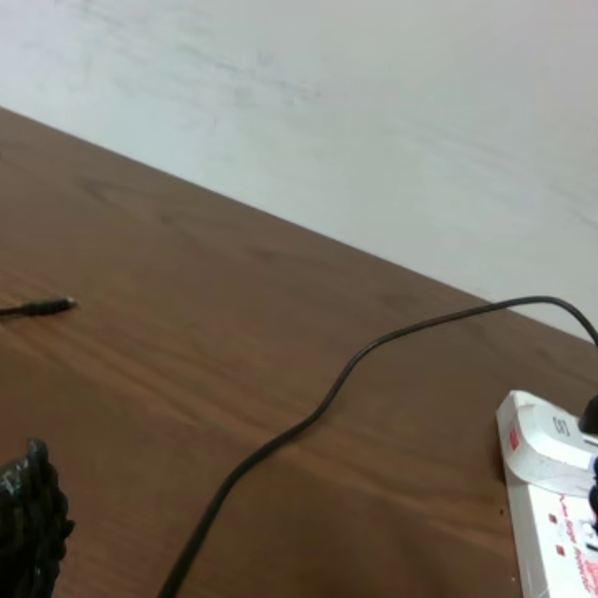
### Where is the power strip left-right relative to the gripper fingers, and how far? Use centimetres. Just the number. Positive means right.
+13.8

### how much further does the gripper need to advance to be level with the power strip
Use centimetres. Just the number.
18.3

